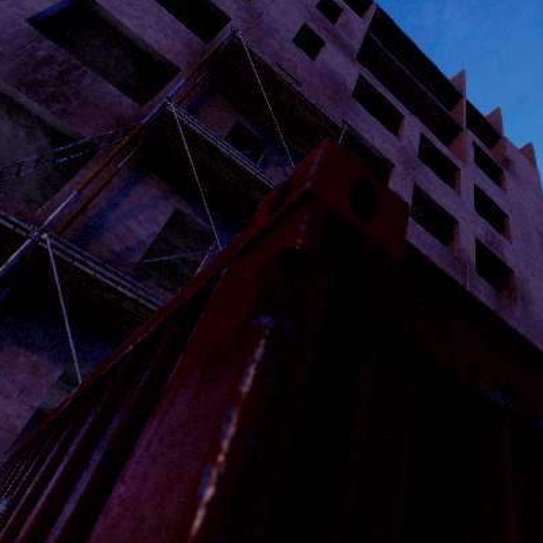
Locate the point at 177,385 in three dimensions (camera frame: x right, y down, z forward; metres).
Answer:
(-0.09, 0.12, 0.46)

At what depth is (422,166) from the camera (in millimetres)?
18208

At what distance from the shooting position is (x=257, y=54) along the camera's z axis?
469 inches

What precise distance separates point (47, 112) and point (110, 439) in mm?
10688

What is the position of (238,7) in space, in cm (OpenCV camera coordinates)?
(-112, -942, 1531)

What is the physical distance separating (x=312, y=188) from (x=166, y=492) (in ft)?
0.98

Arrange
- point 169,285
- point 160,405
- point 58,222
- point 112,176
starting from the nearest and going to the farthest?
point 160,405 → point 58,222 → point 112,176 → point 169,285

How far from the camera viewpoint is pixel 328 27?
18691mm

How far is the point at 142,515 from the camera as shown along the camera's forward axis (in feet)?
1.11

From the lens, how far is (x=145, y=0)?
12.7 meters

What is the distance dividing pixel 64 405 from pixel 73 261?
5884 mm

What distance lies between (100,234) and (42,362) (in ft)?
8.78

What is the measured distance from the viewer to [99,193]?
30.3 ft

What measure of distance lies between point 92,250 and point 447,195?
49.7ft

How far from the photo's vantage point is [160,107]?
897 cm

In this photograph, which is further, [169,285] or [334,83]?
[334,83]

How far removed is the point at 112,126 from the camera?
10367 millimetres

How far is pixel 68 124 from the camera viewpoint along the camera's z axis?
9775 mm

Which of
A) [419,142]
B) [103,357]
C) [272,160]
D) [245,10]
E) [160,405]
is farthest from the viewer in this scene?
[419,142]

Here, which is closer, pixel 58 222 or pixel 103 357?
pixel 103 357

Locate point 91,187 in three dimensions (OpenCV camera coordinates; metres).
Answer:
(-3.66, -1.77, 9.45)

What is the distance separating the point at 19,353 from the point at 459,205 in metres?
17.4

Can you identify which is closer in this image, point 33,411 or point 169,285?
point 33,411
